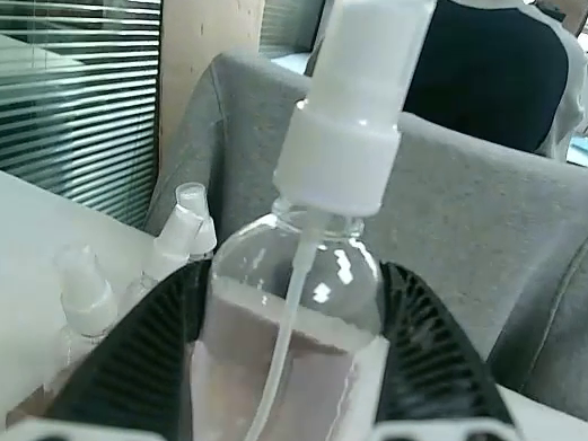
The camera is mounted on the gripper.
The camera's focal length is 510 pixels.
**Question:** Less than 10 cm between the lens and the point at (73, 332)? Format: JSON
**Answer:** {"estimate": false}

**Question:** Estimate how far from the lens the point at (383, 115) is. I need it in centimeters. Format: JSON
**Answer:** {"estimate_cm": 11.0}

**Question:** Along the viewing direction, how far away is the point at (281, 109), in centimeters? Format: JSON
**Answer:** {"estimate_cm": 46.6}

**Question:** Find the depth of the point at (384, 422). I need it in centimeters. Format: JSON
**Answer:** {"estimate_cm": 8.2}

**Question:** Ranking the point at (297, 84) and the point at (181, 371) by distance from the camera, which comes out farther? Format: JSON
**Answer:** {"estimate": "point at (297, 84)"}

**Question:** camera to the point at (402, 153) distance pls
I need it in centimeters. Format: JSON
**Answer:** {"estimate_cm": 41.3}

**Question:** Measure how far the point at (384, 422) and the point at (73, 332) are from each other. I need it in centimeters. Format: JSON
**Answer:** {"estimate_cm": 19.0}

